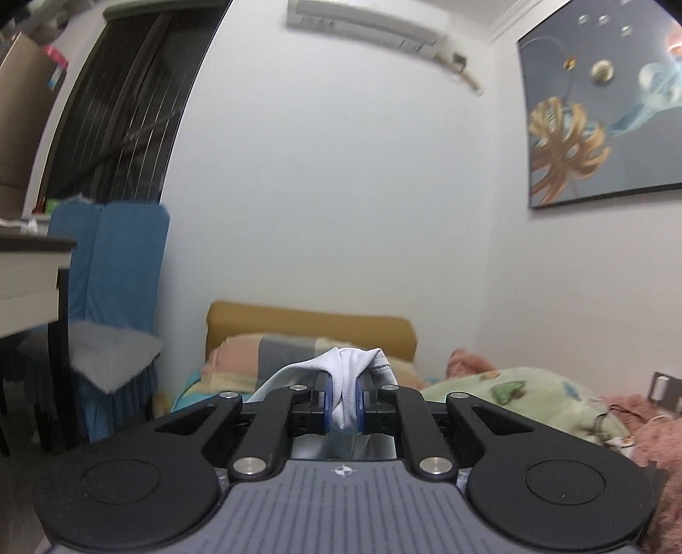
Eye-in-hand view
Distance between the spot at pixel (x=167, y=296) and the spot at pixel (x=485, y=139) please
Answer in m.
about 1.67 m
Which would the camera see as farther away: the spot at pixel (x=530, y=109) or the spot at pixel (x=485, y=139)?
the spot at pixel (x=485, y=139)
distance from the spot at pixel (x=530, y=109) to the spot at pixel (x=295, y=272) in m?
about 1.28 m
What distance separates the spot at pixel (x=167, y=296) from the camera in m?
about 1.17 m
